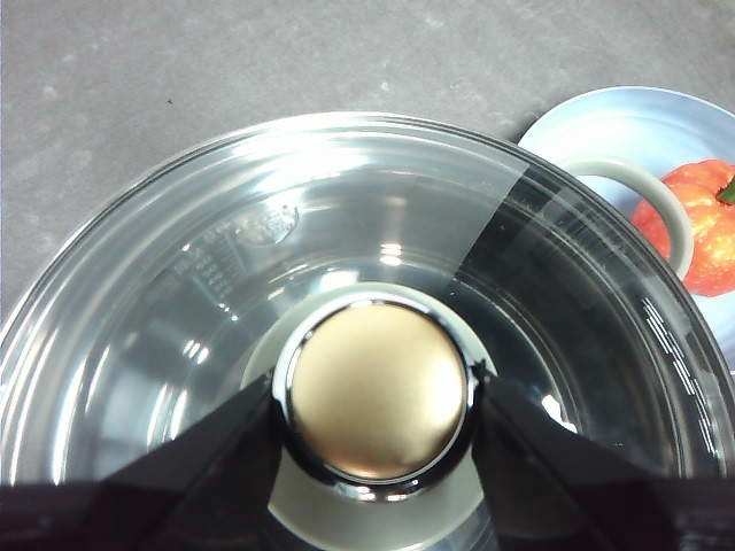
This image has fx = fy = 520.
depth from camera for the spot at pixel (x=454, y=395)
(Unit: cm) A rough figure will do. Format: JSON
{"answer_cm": 11}
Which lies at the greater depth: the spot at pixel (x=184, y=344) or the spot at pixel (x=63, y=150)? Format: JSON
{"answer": "spot at pixel (x=63, y=150)"}
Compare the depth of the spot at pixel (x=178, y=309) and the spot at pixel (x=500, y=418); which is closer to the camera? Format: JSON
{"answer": "spot at pixel (x=500, y=418)"}
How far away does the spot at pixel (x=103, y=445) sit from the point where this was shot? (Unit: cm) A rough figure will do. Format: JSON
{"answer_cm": 19}
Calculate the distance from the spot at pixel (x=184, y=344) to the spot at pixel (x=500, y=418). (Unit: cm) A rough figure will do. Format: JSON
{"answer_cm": 16}
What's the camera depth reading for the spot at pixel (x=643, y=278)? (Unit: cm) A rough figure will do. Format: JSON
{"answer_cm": 20}
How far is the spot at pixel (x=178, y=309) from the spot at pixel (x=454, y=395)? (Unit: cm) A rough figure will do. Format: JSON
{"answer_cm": 14}
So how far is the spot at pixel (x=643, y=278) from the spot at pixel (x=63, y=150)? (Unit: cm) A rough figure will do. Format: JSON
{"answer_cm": 38}
